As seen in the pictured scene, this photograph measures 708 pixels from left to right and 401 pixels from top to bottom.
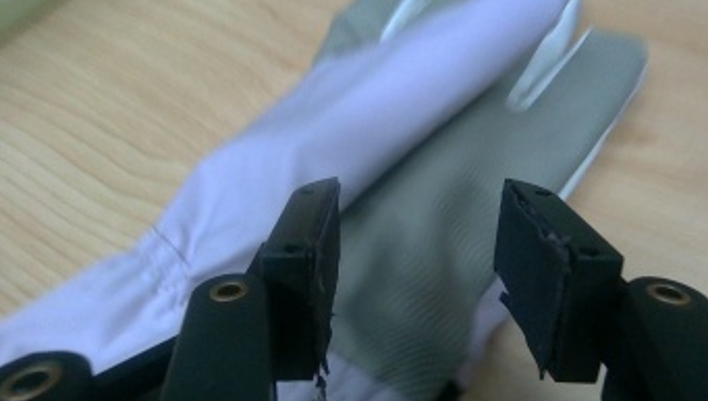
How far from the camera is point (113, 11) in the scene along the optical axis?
24.6 centimetres

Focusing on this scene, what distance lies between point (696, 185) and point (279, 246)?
0.489 feet

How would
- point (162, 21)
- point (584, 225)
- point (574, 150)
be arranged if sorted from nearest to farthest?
point (584, 225) → point (574, 150) → point (162, 21)

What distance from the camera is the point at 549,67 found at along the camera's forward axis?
0.509ft

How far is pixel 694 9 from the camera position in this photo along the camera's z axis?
0.625 ft

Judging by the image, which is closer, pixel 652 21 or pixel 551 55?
pixel 551 55

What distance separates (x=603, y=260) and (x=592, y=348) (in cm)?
1.6

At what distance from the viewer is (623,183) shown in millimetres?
152

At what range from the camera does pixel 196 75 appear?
21.0 cm

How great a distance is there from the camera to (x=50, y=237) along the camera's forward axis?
6.85 inches

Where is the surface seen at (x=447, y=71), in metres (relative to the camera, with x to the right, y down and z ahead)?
(0.029, -0.040, 0.137)

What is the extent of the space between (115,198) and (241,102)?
0.063 m

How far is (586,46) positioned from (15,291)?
0.222 metres

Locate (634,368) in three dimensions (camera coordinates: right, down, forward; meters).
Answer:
(0.038, 0.023, 0.059)

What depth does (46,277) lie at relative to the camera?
0.165 m

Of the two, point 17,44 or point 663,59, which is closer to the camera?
point 663,59

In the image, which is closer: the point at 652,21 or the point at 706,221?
the point at 706,221

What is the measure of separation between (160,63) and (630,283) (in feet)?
0.710

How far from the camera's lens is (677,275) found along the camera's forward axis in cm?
13.4

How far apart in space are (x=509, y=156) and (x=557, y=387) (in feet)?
0.225

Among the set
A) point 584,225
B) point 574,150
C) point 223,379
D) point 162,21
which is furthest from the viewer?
point 162,21

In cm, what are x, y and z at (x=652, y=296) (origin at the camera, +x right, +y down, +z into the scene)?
(4.4, 1.4, 6.4)

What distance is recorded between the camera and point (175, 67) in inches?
8.49
